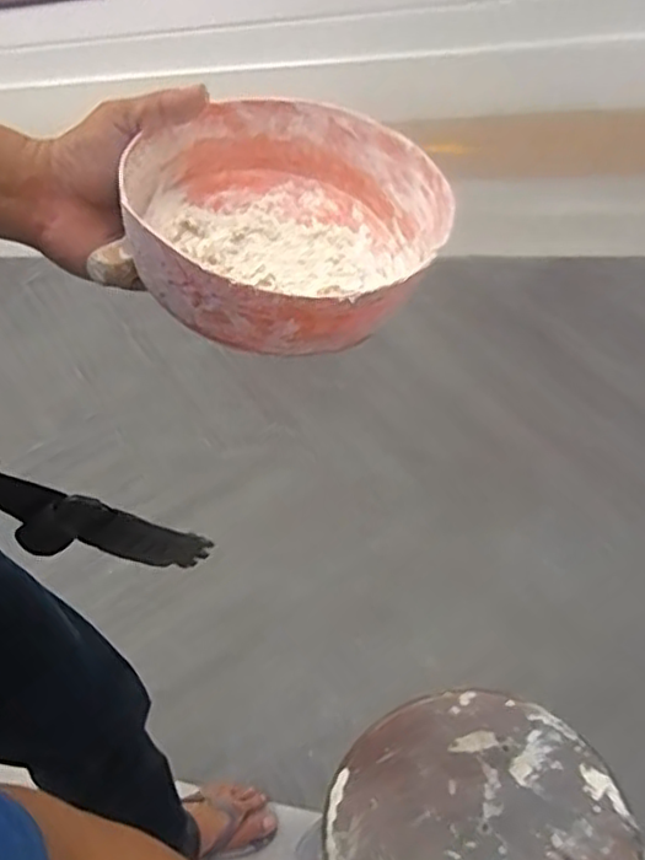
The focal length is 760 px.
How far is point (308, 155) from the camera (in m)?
0.454
